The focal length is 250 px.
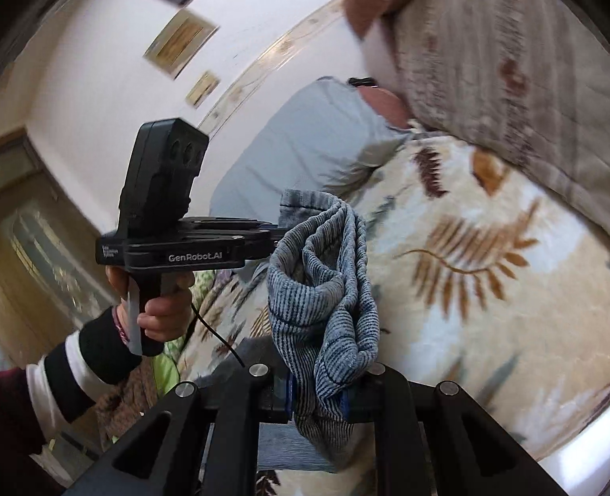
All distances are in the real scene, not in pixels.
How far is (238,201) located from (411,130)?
526mm

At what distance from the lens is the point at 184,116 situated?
2.855 ft

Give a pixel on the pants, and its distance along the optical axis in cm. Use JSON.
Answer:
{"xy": [329, 296], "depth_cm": 8.9}

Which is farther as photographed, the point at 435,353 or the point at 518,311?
the point at 435,353

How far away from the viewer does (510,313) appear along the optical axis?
0.123m

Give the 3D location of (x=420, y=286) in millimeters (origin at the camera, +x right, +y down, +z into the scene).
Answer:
(114, 37, 220)

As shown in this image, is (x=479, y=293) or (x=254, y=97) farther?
(x=254, y=97)

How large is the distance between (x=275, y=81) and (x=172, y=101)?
18.73 inches

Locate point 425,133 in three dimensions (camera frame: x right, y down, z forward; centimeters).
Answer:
(26.6, -25.9, 45.8)

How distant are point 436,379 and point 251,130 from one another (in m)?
1.008

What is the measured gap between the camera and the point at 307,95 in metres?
0.631

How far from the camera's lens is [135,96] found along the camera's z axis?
0.794 meters

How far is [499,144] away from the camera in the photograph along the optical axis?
21.4cm

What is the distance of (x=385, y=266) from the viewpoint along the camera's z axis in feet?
0.964

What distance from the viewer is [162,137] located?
12.8 cm

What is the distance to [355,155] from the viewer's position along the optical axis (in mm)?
525

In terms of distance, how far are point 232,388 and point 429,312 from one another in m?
0.178

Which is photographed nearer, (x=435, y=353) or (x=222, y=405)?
(x=222, y=405)
